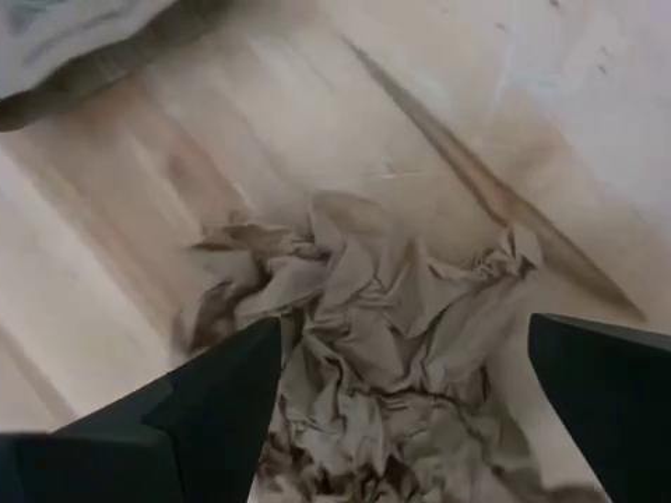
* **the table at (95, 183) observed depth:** 14cm
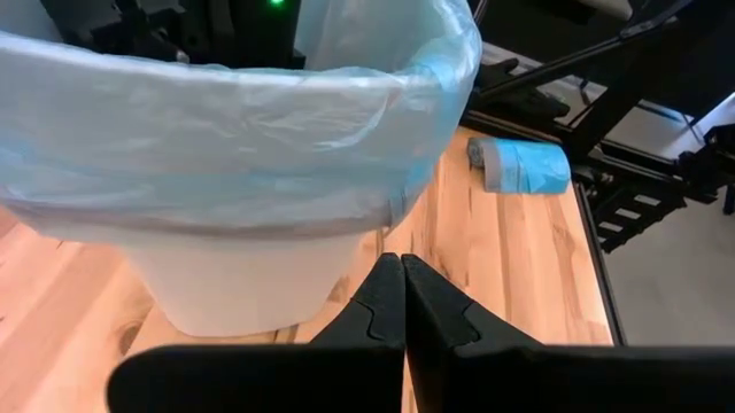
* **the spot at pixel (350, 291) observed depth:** 39cm
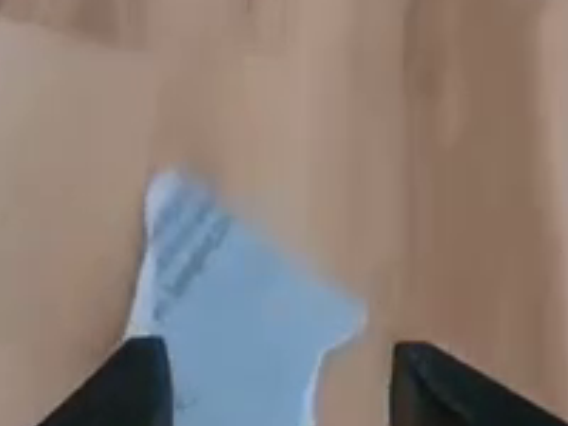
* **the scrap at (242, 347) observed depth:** 23cm
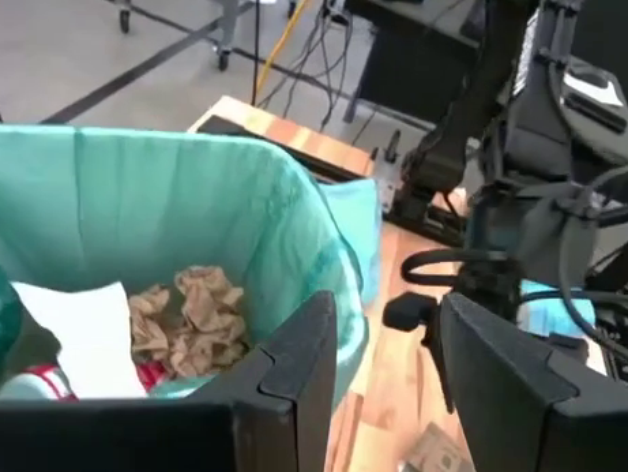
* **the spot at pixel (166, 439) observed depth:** 4cm
